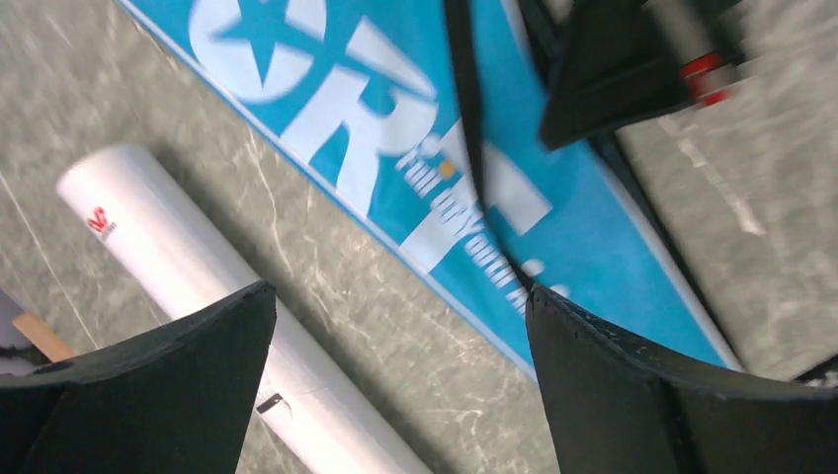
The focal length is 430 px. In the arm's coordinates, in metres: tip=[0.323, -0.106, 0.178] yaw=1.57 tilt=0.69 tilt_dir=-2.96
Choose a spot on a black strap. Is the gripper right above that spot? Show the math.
Black strap: at (460, 39)
Where the gripper would land: (443, 217)
Error right in the picture ≈ 0.010 m
Error up in the picture ≈ 0.118 m
Picture right, in the arm's axes = (cos(yaw), sin(yaw)) = (cos(1.57), sin(1.57)) = (0.001, 1.000)
Picture up, in the arm's axes = (-sin(yaw), cos(yaw)) = (-1.000, 0.001)
Move = error right · picture right + error up · picture up = 0.010 · (0.001, 1.000) + 0.118 · (-1.000, 0.001) = (-0.118, 0.010) m
New position = tip + move = (0.323, -0.106) + (-0.118, 0.010) = (0.205, -0.096) m
Distance to move = √((-0.118)² + 0.010²) = 0.118 m
Lined up (within 0.02 m)? 0.118 ≥ 0.02, so no
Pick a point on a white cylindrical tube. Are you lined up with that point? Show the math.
White cylindrical tube: at (118, 188)
Where the gripper would land: (443, 217)
Error right in the picture ≈ -0.217 m
Error up in the picture ≈ 0.021 m
Picture right, in the arm's axes = (cos(yaw), sin(yaw)) = (cos(1.57), sin(1.57)) = (0.001, 1.000)
Picture up, in the arm's axes = (-sin(yaw), cos(yaw)) = (-1.000, 0.001)
Move = error right · picture right + error up · picture up = -0.217 · (0.001, 1.000) + 0.021 · (-1.000, 0.001) = (-0.021, -0.217) m
New position = tip + move = (0.323, -0.106) + (-0.021, -0.217) = (0.302, -0.323) m
Distance to move = √((-0.021)² + (-0.217)²) = 0.218 m
Lined up (within 0.02 m)? 0.218 ≥ 0.02, so no
